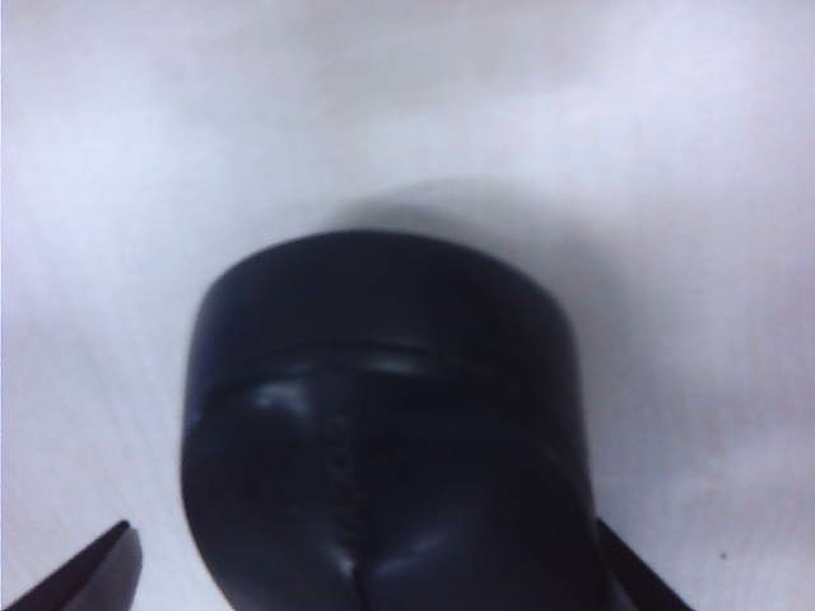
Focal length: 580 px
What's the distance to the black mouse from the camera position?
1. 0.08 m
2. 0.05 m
1
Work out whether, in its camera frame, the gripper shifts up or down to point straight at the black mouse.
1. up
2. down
1
